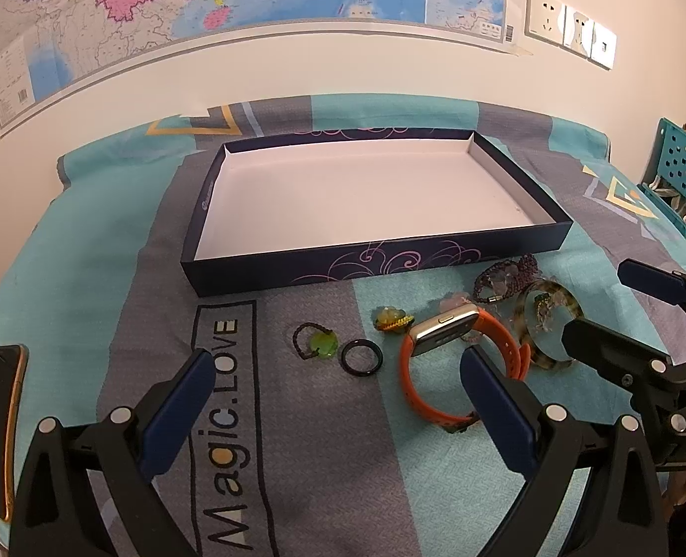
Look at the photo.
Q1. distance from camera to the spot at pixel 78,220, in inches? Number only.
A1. 9.9

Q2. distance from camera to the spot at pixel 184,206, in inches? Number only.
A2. 10.1

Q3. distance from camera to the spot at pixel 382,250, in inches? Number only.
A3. 7.2

